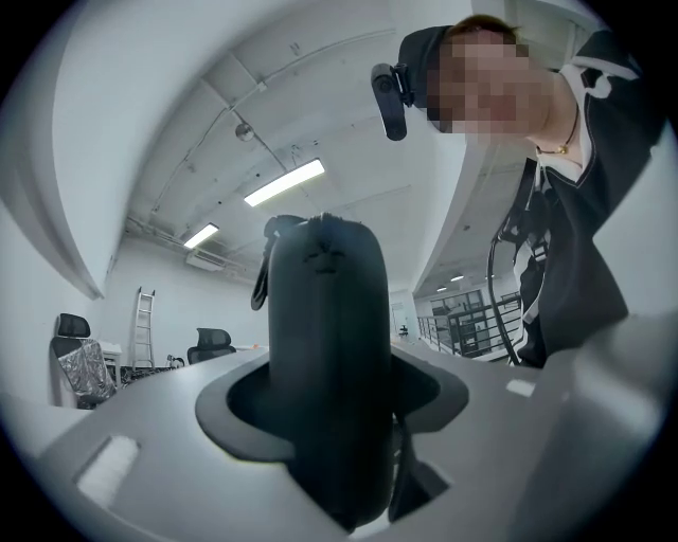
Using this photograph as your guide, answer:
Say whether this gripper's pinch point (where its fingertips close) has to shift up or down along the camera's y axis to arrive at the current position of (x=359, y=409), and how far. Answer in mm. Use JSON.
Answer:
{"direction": "down", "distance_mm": 22}

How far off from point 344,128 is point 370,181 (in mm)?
1080

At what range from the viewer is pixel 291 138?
174.5cm

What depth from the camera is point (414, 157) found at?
2.12m

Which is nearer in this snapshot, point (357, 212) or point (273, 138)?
point (273, 138)

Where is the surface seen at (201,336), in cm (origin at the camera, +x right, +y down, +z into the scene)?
(-108.3, 54.2, 100.5)

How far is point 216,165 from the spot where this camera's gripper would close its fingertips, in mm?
2997

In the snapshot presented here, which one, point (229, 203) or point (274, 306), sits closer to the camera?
point (274, 306)

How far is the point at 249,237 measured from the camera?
3930 millimetres

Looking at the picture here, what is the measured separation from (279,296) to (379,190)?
3257mm

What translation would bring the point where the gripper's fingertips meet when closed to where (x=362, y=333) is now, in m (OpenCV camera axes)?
(0.004, -0.022, -0.037)

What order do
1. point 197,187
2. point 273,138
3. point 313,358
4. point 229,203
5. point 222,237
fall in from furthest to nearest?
point 222,237
point 229,203
point 197,187
point 273,138
point 313,358

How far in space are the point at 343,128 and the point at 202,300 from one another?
5503mm

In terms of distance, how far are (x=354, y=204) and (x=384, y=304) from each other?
3.38 m

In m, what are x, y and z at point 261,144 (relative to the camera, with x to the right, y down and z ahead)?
(-1.004, -1.656, 1.694)

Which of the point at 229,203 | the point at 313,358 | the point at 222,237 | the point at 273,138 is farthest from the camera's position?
the point at 222,237

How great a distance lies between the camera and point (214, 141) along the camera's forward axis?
4.810 feet

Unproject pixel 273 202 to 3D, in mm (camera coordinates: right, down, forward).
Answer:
(-1244, -1311, 2918)

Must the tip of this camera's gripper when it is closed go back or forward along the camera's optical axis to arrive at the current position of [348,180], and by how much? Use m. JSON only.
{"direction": "forward", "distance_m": 2.482}

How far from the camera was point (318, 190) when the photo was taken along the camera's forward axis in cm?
275.8

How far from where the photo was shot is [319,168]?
6.000 feet

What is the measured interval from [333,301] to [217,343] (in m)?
1.59

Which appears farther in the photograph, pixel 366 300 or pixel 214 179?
pixel 214 179

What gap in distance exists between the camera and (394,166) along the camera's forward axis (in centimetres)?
232.8

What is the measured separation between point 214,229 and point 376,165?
10.042 feet

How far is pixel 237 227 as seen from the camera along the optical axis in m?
3.44

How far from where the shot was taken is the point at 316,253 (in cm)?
7.2
